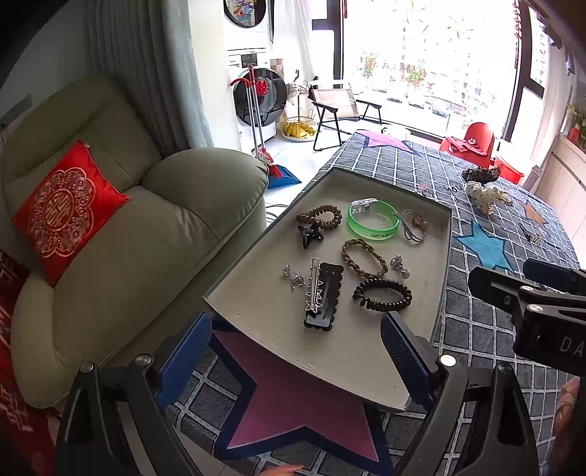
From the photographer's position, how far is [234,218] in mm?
518

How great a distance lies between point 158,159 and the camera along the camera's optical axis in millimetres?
788

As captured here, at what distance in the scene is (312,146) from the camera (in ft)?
5.882

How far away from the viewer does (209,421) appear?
0.153 meters

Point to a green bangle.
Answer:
(373,223)

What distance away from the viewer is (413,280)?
0.245 meters

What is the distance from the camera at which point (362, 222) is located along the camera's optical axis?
312mm

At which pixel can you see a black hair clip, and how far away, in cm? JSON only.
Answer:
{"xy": [323, 297], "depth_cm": 23.0}

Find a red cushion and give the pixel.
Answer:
(65, 212)

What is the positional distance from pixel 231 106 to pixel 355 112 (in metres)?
1.088

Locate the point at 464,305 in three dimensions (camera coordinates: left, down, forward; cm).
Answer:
(-20.9, 6.7, 21.7)

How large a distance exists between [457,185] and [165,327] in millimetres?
763

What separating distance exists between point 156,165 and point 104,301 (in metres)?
0.571

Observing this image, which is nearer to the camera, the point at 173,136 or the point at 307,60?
the point at 173,136

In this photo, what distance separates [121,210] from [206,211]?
32.9 cm

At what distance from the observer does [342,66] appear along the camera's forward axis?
159.0 centimetres

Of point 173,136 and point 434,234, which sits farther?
point 173,136

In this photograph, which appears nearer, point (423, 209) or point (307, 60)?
point (423, 209)

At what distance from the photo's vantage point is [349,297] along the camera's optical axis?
23.6 cm

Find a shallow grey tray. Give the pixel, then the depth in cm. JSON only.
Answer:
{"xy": [255, 314], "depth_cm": 22.8}

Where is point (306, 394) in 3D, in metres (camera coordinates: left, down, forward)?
(-0.010, 0.129, 0.173)

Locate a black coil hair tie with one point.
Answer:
(382, 294)

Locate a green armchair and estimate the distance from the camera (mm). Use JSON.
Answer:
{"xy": [121, 249], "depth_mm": 432}
